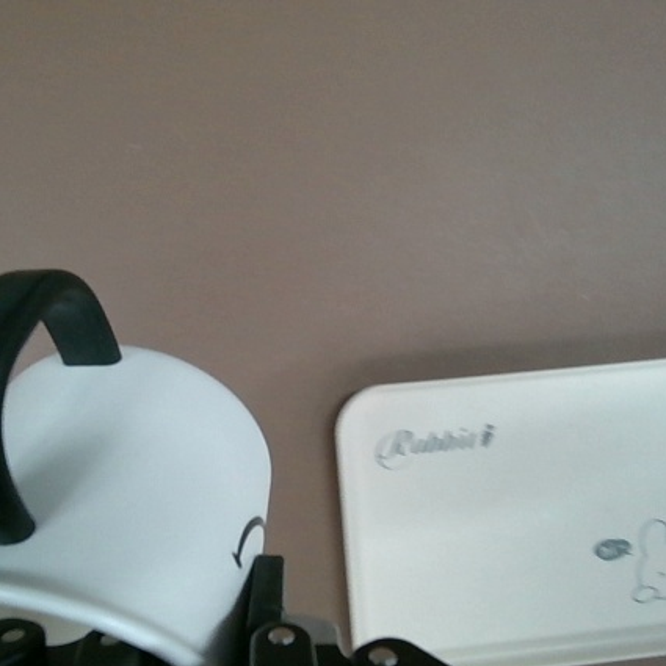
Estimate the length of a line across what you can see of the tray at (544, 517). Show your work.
Actual size ≈ 22.0 cm
Edge pixels: (537, 372), (565, 665)
Size in the image = √((565 − 537)² + (665 − 372)²) = 294 px
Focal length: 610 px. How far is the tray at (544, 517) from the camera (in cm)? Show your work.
Distance from the camera = focal length × actual size / size in the image = 610 × 22.0 / 294 = 45.6 cm
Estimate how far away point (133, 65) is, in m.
0.42
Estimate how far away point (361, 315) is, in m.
0.43
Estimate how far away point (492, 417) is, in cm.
43.9
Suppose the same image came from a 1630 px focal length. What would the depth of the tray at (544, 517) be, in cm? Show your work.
Distance from the camera = focal length × actual size / size in the image = 1630 × 22.0 / 294 = 122.0 cm
